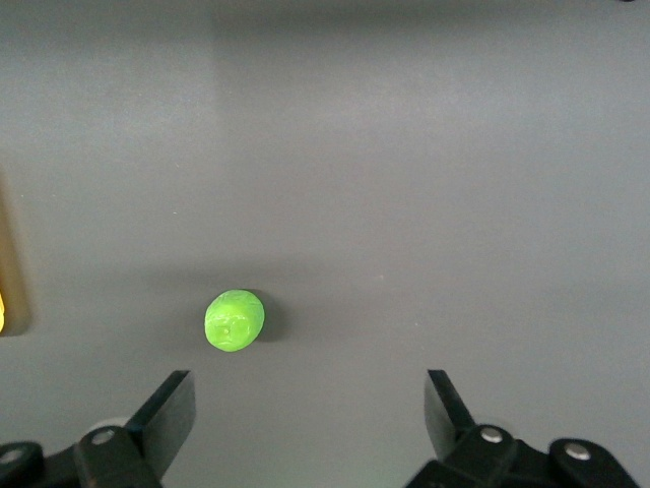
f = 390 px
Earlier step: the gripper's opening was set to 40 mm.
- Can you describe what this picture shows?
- A small, shiny, bright green rounded object sits on a plain grey surface in front of two black gripper fingers, with part of something yellow at the left edge.
- Which of the two, the point at [148, 66] or the point at [202, 461], is further from the camera? Reply in plain English.
- In terms of distance to the camera, between the point at [148, 66] and the point at [202, 461] the larger belongs to the point at [202, 461].
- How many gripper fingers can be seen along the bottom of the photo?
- Two gripper fingers can be seen.
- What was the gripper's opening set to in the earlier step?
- 40 mm
- Estimate the camera's range to the spot at [235, 319]. Reply in plain English.
- In camera coordinates, the spot at [235, 319] has a depth of 489 mm.
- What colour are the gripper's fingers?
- Black
- What depth does the camera see the point at [279, 397] at? Reply in plain English.
- The point at [279, 397] appears at a camera distance of 586 mm.
